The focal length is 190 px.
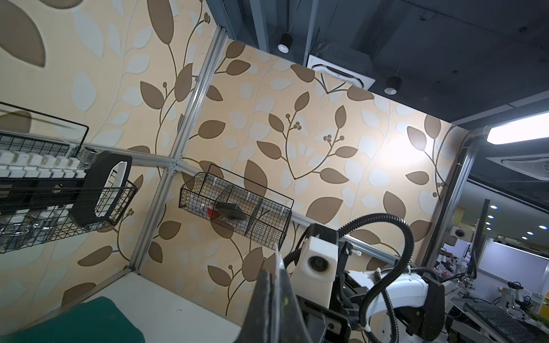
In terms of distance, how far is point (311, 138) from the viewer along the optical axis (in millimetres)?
756

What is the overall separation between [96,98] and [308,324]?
576 millimetres

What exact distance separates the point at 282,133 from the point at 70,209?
61.6 cm

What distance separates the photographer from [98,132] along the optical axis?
45.9 centimetres

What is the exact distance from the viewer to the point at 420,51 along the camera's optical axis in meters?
2.744

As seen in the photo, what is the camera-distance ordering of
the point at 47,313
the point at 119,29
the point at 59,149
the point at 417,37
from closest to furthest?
the point at 59,149 → the point at 119,29 → the point at 47,313 → the point at 417,37

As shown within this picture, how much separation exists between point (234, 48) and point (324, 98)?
1.355 feet

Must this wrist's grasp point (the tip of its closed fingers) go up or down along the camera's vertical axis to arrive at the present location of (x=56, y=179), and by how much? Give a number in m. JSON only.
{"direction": "up", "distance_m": 0.039}

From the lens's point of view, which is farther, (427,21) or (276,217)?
(427,21)

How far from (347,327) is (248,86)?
0.766m

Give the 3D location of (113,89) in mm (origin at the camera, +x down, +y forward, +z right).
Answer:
(-184, 460, -385)

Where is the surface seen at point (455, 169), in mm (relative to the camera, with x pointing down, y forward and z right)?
(-7, 710, 677)

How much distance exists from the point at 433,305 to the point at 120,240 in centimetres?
89.9

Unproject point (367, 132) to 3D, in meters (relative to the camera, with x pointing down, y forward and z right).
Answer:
(-0.140, 0.742, 0.364)

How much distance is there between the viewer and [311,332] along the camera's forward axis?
0.194m

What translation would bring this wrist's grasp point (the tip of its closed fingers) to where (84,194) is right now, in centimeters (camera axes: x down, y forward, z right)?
(-1.5, 21.6, -30.9)

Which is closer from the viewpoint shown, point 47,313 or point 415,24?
point 47,313

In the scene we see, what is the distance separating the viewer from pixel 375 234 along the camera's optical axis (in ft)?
2.416

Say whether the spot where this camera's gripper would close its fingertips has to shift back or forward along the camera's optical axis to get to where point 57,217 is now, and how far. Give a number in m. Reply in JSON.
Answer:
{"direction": "forward", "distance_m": 0.189}

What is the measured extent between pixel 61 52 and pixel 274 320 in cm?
53.8

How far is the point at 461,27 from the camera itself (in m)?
2.290

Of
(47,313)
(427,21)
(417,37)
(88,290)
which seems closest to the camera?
(47,313)

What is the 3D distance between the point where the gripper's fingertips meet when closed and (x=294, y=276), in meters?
0.141

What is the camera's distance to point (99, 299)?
0.508 metres

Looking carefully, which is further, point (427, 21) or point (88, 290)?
point (427, 21)

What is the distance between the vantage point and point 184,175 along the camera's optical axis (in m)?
0.785

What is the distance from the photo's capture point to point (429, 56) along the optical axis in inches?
108.14
